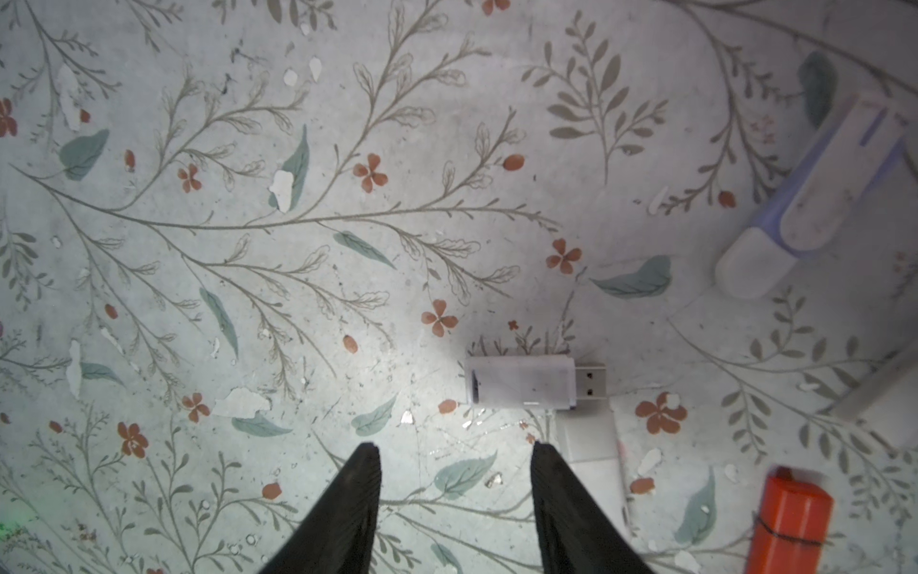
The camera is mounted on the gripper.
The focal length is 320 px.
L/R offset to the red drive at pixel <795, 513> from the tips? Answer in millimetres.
119 mm right.
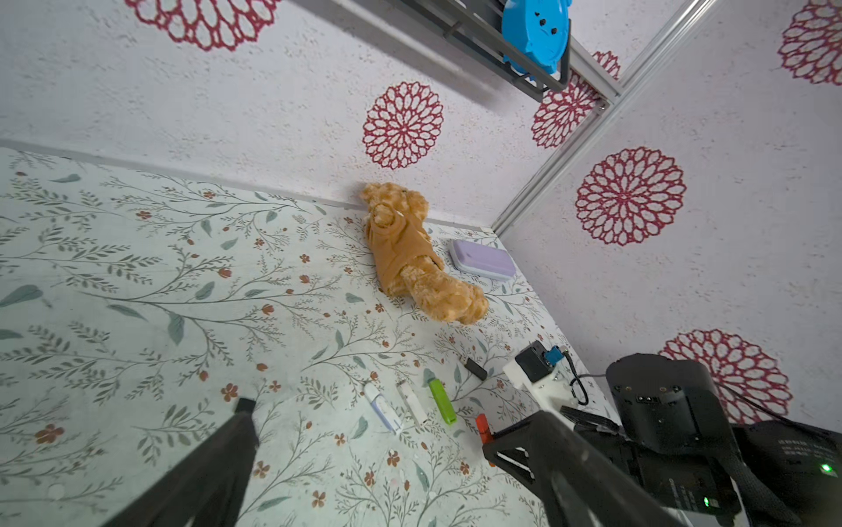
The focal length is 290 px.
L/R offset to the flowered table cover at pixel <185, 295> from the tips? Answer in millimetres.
262 mm left.
